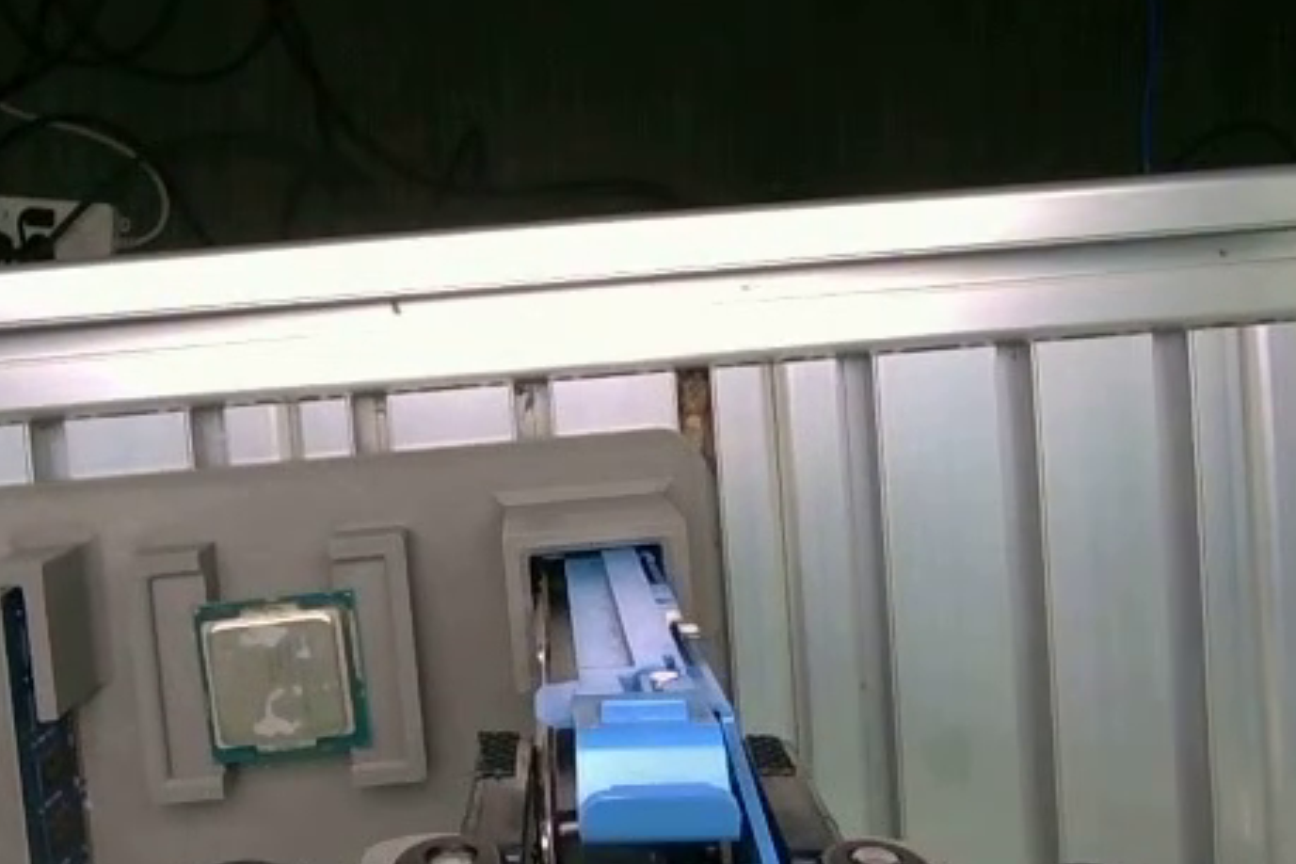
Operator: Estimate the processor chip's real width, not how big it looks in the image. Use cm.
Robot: 3.6 cm.
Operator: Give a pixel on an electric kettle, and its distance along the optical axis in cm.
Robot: Electric kettle not found.
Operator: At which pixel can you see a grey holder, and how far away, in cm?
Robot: (605, 515), 25.2 cm
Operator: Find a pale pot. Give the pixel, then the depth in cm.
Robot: Not in view.
